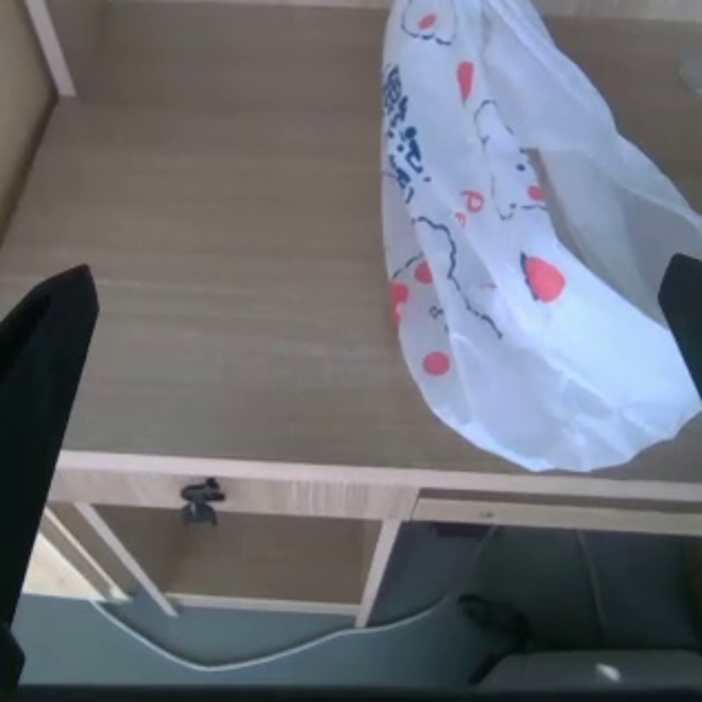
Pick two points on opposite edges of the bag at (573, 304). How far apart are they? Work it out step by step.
Actual size: about 28.9 cm
Edges: (383, 89), (681, 426)
Size in pixels = sqrt((681 - 383)^2 + (426 - 89)^2) = 450 px
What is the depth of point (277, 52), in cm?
68.0
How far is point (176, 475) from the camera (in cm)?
48.7
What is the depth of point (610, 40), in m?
0.695
